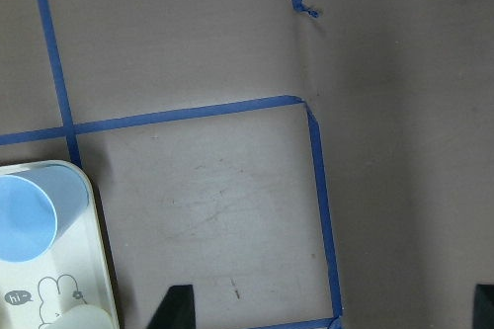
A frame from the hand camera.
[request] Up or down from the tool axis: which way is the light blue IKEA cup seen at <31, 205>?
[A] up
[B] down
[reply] B
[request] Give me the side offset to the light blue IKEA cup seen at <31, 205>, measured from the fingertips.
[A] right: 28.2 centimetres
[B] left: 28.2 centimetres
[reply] B
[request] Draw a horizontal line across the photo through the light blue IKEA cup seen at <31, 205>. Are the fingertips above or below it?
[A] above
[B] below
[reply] B
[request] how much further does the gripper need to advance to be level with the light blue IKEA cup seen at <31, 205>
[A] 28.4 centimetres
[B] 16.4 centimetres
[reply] A
